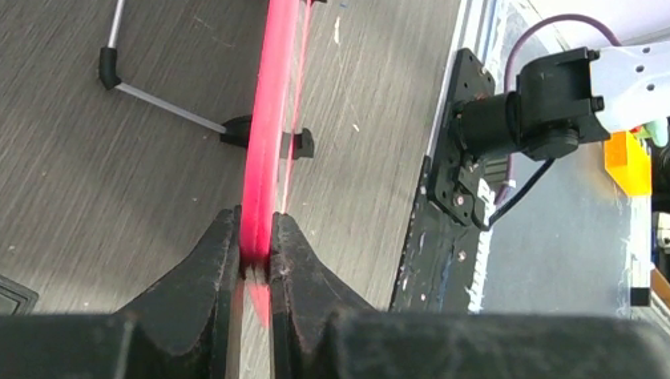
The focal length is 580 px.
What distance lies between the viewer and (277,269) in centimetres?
10.4

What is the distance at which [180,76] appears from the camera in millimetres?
384

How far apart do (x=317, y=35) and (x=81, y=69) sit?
0.735ft

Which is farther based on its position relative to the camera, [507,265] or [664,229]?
[664,229]

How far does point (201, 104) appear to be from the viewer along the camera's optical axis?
394 millimetres

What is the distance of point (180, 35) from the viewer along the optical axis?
1.274ft

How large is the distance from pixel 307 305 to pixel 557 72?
50.8 cm

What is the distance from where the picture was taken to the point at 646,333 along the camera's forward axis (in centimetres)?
3.7

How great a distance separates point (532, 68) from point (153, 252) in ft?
1.270

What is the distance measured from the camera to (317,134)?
0.478m

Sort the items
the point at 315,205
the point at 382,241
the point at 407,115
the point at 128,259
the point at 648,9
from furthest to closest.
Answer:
the point at 648,9
the point at 407,115
the point at 382,241
the point at 315,205
the point at 128,259

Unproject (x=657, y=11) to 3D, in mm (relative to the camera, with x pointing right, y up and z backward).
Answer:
(442, 248, -839)

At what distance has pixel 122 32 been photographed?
0.354 m

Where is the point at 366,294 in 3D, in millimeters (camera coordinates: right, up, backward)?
(24, -87, -496)

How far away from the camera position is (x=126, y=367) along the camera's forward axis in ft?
0.129

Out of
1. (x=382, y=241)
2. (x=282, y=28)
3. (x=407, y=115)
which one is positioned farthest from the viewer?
(x=407, y=115)

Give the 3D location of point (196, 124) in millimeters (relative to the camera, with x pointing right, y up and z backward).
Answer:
(-97, 45, -389)

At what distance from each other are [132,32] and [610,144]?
82.1 centimetres

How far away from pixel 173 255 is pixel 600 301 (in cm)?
68.5

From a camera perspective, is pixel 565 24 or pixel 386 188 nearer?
pixel 386 188

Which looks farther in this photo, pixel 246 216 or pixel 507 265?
pixel 507 265

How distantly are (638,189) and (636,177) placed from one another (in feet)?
0.106

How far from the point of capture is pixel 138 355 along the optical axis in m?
0.040
